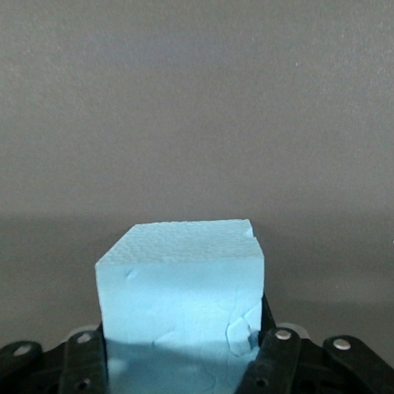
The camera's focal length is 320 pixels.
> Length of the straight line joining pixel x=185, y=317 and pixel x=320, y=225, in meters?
Just about 0.086 m.
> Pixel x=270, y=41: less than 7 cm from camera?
No.
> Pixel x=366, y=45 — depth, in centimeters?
14.9 cm, roughly.
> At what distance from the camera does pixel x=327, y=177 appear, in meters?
Maybe 0.159 m.
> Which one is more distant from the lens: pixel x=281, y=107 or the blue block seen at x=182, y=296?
Pixel x=281, y=107 is the more distant one.
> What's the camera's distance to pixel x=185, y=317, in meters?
Pixel x=185, y=317 sits about 0.120 m away.
